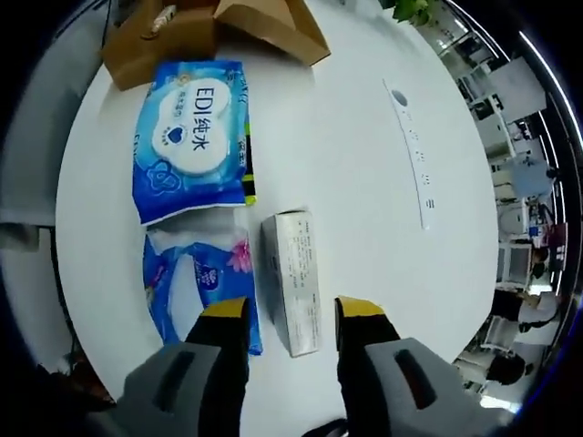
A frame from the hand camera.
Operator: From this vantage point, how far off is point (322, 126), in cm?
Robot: 22.2
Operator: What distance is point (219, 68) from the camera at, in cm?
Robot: 15.6
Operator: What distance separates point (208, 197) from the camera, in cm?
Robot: 14.0
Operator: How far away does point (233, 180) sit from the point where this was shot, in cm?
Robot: 14.8
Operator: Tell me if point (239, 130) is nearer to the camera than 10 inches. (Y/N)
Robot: Y
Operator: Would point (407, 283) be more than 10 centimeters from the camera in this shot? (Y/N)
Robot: Y
